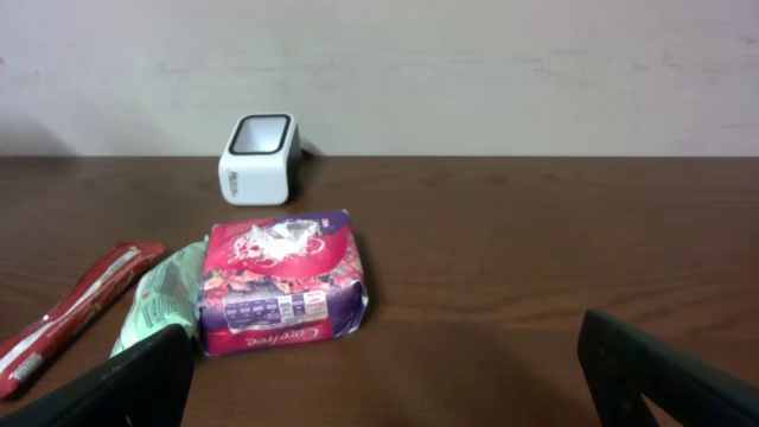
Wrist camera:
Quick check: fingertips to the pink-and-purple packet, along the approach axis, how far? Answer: Roughly 6 inches.
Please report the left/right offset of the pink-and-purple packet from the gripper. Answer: My estimate is 3 inches to the left.
